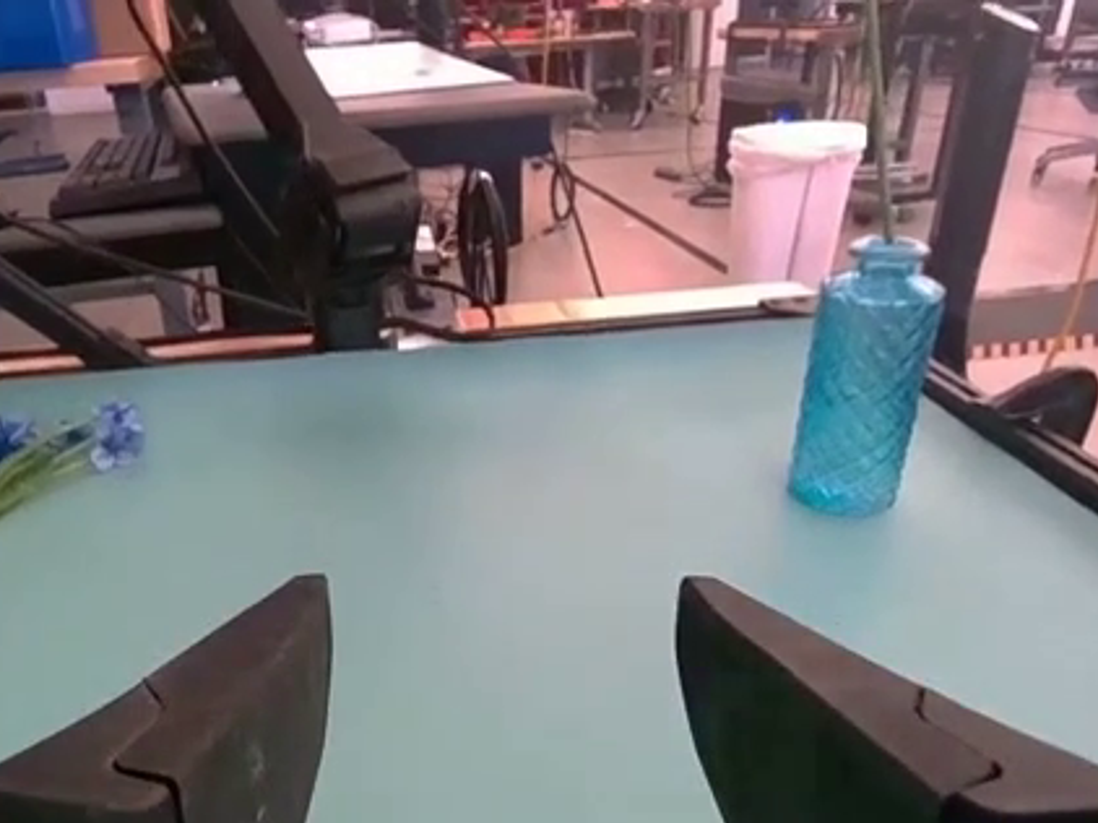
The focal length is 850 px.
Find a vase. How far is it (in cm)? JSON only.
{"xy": [878, 300], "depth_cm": 38.7}
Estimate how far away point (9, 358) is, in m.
0.62
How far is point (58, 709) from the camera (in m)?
0.34
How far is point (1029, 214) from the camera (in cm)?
372.8
